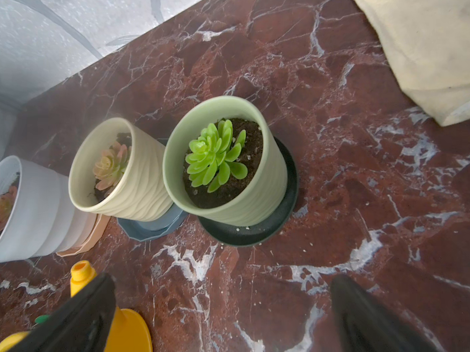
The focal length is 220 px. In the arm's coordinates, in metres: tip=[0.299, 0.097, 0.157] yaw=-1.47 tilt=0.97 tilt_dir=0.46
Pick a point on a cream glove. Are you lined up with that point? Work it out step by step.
Cream glove: pixel (455, 11)
Spot straight below the gripper: (294, 271)
Error right in the picture ~ 0.186 m
Error up in the picture ~ 0.224 m
Picture right, in the arm's axes = (cos(yaw), sin(yaw)) = (cos(-1.47), sin(-1.47)) = (0.101, -0.995)
Picture up, in the arm's axes = (-sin(yaw), cos(yaw)) = (0.995, 0.101)
Move = error right * picture right + error up * picture up = 0.186 * (0.101, -0.995) + 0.224 * (0.995, 0.101) = (0.242, -0.162) m
Goal = tip + move = (0.299, 0.097) + (0.242, -0.162) = (0.541, -0.065) m
Length of the move = sqrt(0.242**2 + (-0.162)**2) = 0.291 m
Lined up (within 0.02 m)? 0.291 >= 0.02, so no
